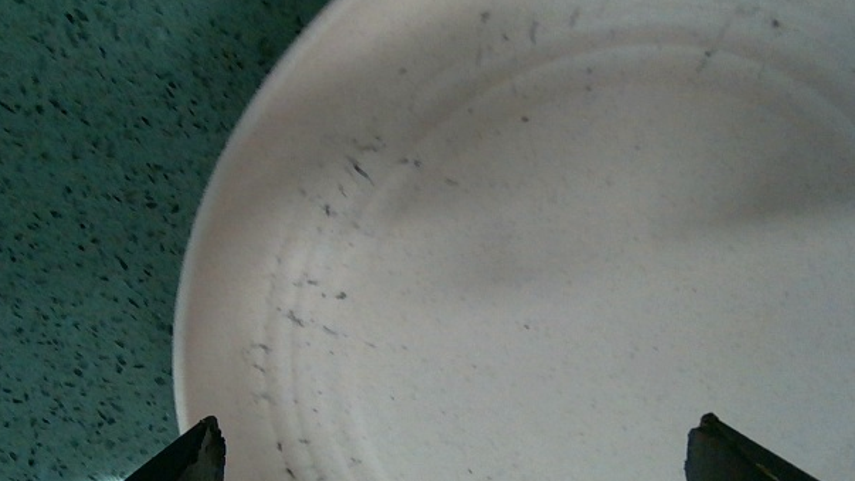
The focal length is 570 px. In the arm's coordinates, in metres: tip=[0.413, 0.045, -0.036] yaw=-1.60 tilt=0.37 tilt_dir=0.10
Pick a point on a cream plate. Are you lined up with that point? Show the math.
Cream plate: pixel (525, 223)
Where the gripper would land: (441, 366)
Gap right in the picture ≈ 0.020 m
Gap up in the picture ≈ 0.039 m
Picture right, in the arm's axes = (cos(yaw), sin(yaw)) = (cos(-1.60), sin(-1.60)) = (-0.029, -1.000)
Picture up, in the arm's axes = (-sin(yaw), cos(yaw)) = (1.000, -0.029)
Move = gap right × picture right + gap up × picture up = 0.020 × (-0.029, -1.000) + 0.039 × (1.000, -0.029) = (0.038, -0.021) m
New position = tip + move = (0.413, 0.045) + (0.038, -0.021) = (0.451, 0.024) m
Distance to move = √(0.038² + (-0.021)²) = 0.043 m
Lined up (within 0.02 m)? 0.043 ≥ 0.02, so no
